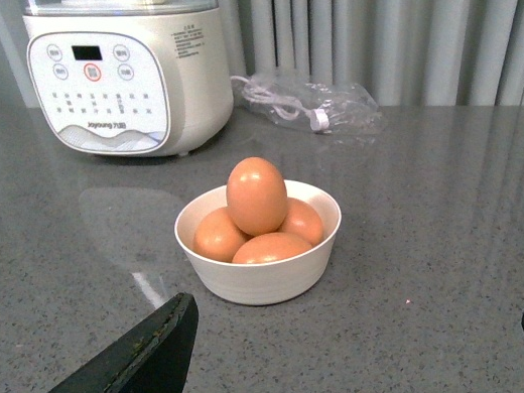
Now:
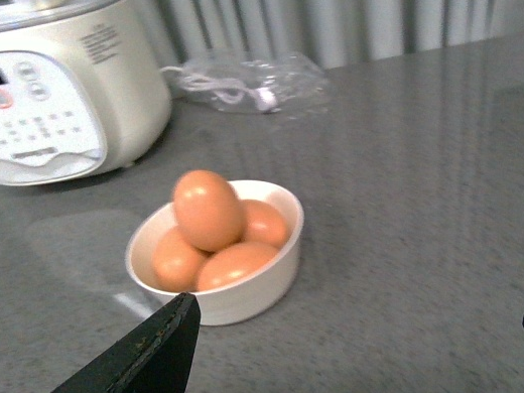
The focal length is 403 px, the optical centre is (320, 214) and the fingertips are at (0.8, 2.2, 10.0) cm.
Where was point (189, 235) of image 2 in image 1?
[235, 215]
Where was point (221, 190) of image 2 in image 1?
[274, 180]
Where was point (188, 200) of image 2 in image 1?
[242, 182]
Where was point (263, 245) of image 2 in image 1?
[299, 238]
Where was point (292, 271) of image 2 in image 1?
[320, 270]
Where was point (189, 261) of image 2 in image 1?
[230, 239]
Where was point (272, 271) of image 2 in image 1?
[303, 263]
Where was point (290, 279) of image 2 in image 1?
[317, 277]
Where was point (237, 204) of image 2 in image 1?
[284, 197]
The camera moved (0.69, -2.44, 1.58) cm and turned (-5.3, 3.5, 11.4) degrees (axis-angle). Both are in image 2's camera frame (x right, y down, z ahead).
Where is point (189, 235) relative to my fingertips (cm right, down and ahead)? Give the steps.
Same point in image 1: (235, 215)
Lens distortion: small
With the camera's turn undone = (235, 215) rotated by (5.3, -3.5, -11.4) degrees = (207, 197)
Shift in y = 197 - 235 = -38 px
Pixels from centre = 197 - 214 = -17 px
Depth = (focal length * move down - pixels from centre * move ahead) / shift = (403 * (-2.44) - (-17) * 1.58) / (-38) = (-983.32 - (-26.86)) / (-38) = -956.46 / (-38) = 25.2 cm
Right of the camera = (x - centre x) * depth / focal length = (189 - 320) * 25.2 / 403 = -8.2 cm
Down from the camera = (y - centre y) * depth / focal length = (235 - 214) * 25.2 / 403 = 1.3 cm
From the fingertips = (right, down, depth) - fingertips = (-8.2, 1.3, 25.2) - (0.8, 2.2, 10.0) = (-9.0, -0.9, 15.2) cm
Would closing now pinch that exact spot? no
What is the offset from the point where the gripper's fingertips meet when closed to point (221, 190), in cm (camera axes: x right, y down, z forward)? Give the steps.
Same point in image 1: (274, 180)
Lens distortion: small
With the camera's turn undone = (274, 180) rotated by (5.3, -3.5, -11.4) degrees = (239, 154)
Shift in y = 154 - 190 = -36 px
Pixels from centre = 154 - 214 = -60 px
Depth = (focal length * move down - pixels from centre * move ahead) / shift = (403 * (-2.44) - (-60) * 1.58) / (-36) = (-983.32 - (-94.8)) / (-36) = -888.52 / (-36) = 24.7 cm
Right of the camera = (x - centre x) * depth / focal length = (221 - 320) * 24.7 / 403 = -6.1 cm
Down from the camera = (y - centre y) * depth / focal length = (190 - 214) * 24.7 / 403 = -1.5 cm
From the fingertips = (right, down, depth) - fingertips = (-6.1, -1.5, 24.7) - (0.8, 2.2, 10.0) = (-6.9, -3.7, 14.7) cm
Would closing now pinch that exact spot? no
